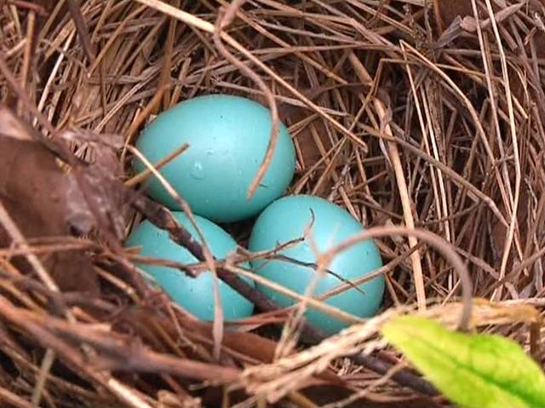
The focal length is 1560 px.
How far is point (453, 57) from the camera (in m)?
0.295
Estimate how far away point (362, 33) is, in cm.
29.5
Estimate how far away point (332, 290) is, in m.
0.268
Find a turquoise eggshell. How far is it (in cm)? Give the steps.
Pixel: (218, 156)
Endpoints: (138, 139), (293, 173)
Size in the image = √((293 - 138)² + (173 - 139)²) = 159 px
True size ≈ 2.8 cm
Distance = focal length · true size / size in the image = 1560 · 2.8 / 159 = 27.5 cm
